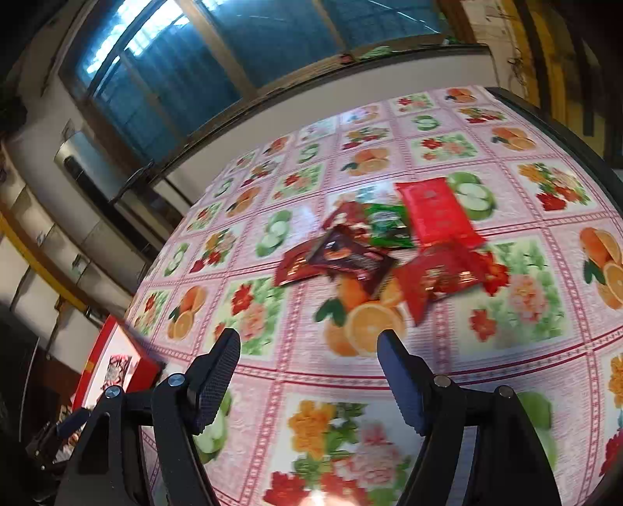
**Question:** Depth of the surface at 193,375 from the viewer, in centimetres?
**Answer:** I'd say 7 cm.

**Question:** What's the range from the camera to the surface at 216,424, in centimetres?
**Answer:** That's 17 cm.

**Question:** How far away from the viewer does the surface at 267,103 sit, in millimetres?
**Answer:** Close to 1107 mm.

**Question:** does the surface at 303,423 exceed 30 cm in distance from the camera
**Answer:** No

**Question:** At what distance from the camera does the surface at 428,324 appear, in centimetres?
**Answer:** The surface at 428,324 sits about 15 cm away.

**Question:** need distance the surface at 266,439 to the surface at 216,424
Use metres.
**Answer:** My estimate is 0.06 m.

